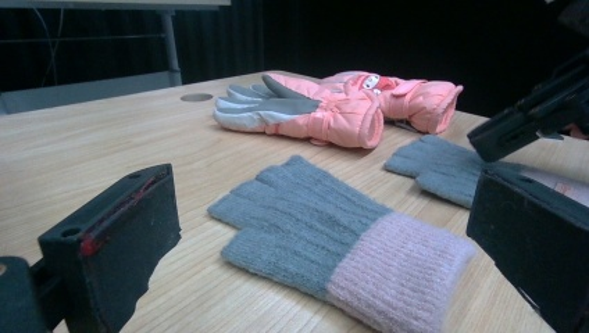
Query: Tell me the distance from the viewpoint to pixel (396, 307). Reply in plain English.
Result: The camera is 13.5 cm from pixel (396, 307).
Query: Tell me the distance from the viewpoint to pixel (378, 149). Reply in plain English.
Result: The camera is 31.9 cm from pixel (378, 149).
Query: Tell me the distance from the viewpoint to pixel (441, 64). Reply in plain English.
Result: The camera is 64.9 cm from pixel (441, 64).
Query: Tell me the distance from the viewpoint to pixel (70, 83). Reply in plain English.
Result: The camera is 104.6 cm from pixel (70, 83).
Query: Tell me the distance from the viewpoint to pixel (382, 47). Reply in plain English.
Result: The camera is 73.9 cm from pixel (382, 47).
